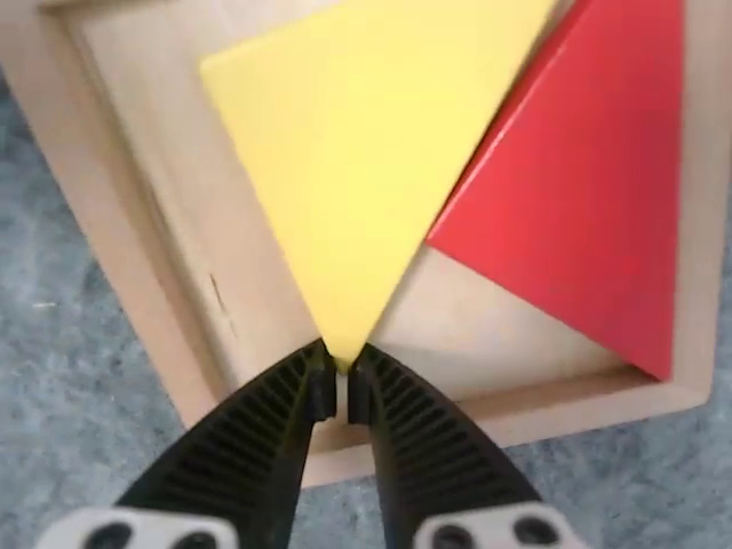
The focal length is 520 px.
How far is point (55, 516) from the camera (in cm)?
14.3
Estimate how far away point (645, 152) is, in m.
0.106
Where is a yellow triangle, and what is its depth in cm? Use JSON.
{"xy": [366, 150], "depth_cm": 10.3}
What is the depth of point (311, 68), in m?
0.097
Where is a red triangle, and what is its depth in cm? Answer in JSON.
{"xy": [583, 206], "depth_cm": 11.0}
